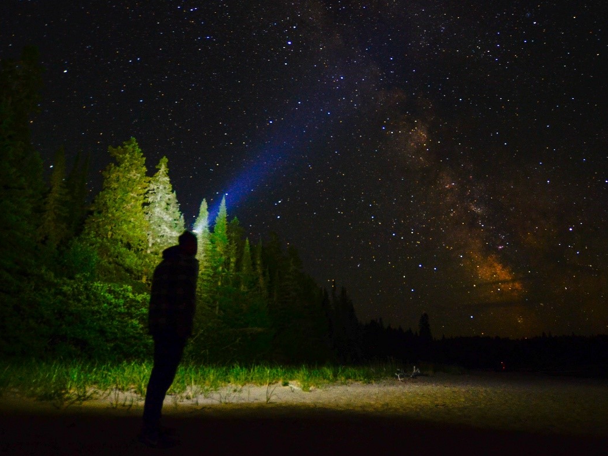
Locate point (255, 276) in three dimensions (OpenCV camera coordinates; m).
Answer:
(-4.86, 4.93, 49.01)

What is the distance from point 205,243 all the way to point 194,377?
23.4 meters

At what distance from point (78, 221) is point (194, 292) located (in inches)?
1391

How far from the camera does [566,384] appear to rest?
16.2m

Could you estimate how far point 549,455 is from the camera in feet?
16.0

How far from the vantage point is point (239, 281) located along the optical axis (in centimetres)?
4495

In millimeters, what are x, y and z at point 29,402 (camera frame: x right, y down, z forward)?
(-4081, 2622, 7490)

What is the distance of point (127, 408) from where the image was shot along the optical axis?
7.65 meters

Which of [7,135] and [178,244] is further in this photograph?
[7,135]

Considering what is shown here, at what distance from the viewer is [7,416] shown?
618 cm

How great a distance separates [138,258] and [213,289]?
8.37m

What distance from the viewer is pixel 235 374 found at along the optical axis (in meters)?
13.7

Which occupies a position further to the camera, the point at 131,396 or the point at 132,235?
the point at 132,235

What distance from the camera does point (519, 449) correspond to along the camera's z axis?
518 centimetres

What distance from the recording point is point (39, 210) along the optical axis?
101 ft

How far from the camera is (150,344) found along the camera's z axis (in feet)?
83.9

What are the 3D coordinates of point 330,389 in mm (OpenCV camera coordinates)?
(704, 4314, 12740)

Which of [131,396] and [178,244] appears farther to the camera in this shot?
[131,396]

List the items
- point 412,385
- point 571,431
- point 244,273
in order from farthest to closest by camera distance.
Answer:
point 244,273 → point 412,385 → point 571,431

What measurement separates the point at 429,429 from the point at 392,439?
3.30ft

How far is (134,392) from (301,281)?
42895 millimetres

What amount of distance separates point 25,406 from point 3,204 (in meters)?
16.9

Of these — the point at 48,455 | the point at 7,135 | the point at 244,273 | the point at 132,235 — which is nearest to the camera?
the point at 48,455
